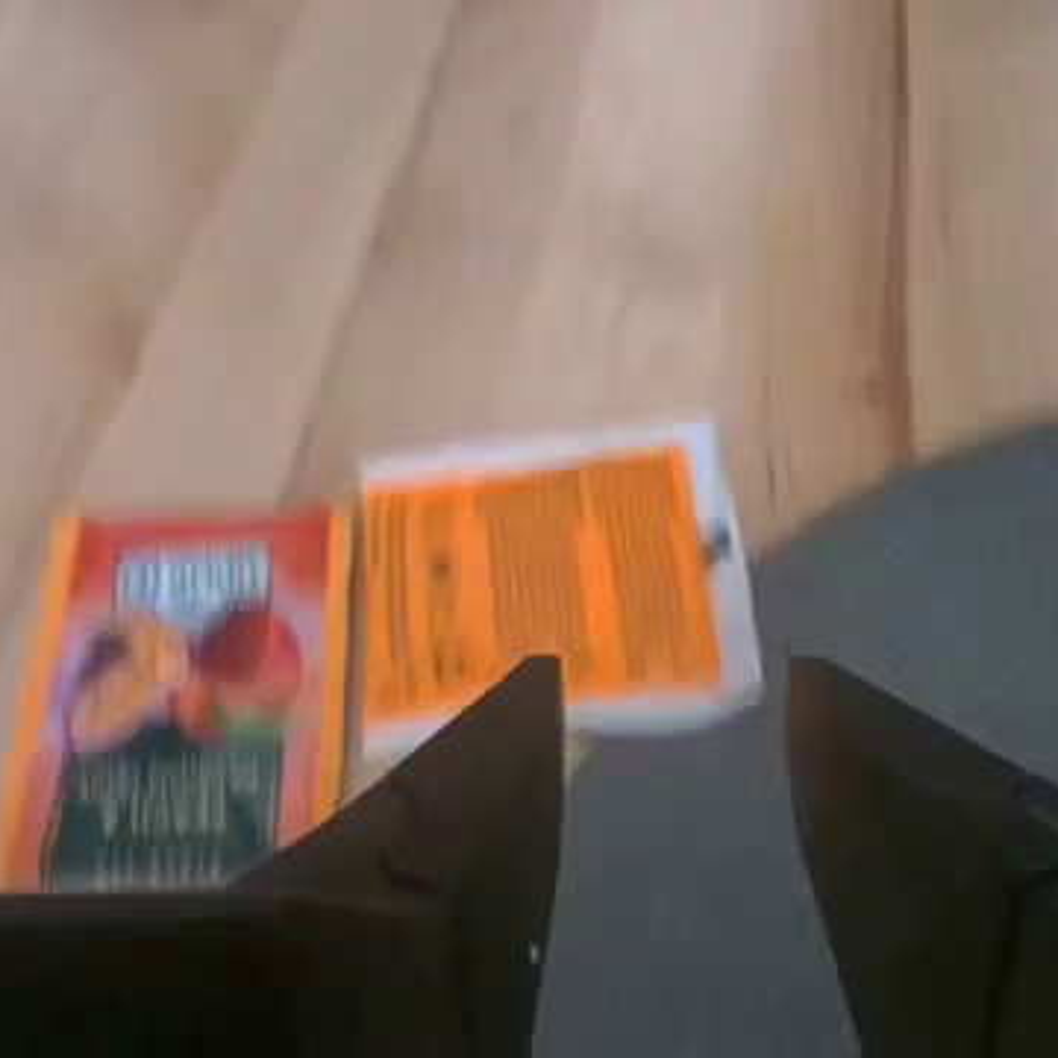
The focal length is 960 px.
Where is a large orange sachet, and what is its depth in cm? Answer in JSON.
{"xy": [174, 759], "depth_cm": 17.9}
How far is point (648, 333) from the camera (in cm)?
23.0
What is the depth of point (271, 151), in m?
0.262
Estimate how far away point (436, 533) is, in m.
0.201
